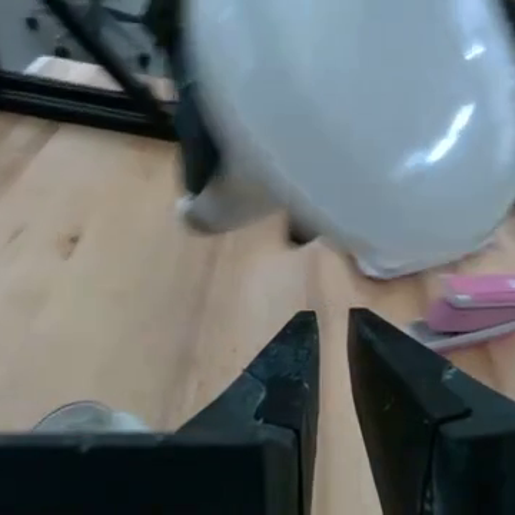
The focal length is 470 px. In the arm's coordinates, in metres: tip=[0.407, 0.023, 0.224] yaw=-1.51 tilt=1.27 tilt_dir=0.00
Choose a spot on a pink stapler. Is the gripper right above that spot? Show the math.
Pink stapler: at (491, 305)
Spot straight below the gripper: below the image
Error right in the image ≈ 0.187 m
Error up in the image ≈ 0.199 m
Image right, in the arm's axes = (cos(yaw), sin(yaw)) = (cos(-1.51), sin(-1.51)) = (0.061, -0.998)
Image up, in the arm's axes = (-sin(yaw), cos(yaw)) = (0.998, 0.061)
Move = error right · image right + error up · image up = 0.187 · (0.061, -0.998) + 0.199 · (0.998, 0.061) = (0.210, -0.174) m
Goal = tip + move = (0.407, 0.023) + (0.210, -0.174) = (0.617, -0.151) m
Length of the move = √(0.210² + (-0.174)²) = 0.273 m
Lined up (within 0.02 m)? 0.273 ≥ 0.02, so no
